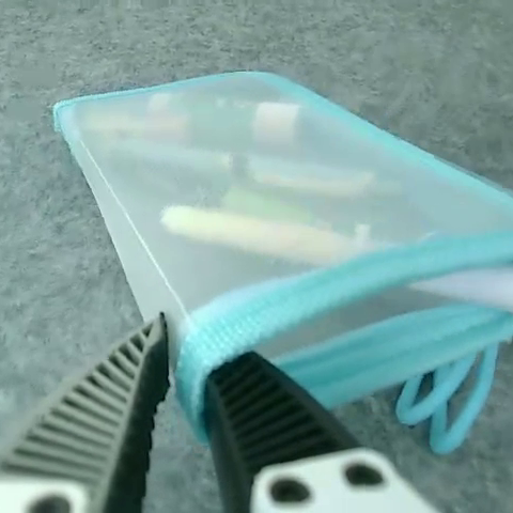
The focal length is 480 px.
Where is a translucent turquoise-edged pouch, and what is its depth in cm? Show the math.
Pixel: (273, 221)
Opposite edges: (87, 178), (489, 382)
Span in the image = sqrt((489 - 87)^2 + (382 - 178)^2) = 451 px
Physical span ≈ 19.0 cm
Distance = focal length * physical span / span in the image = 480 * 19.0 / 451 = 20.2 cm
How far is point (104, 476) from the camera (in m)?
0.077
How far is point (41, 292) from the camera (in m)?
0.211
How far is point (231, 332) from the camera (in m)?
0.107
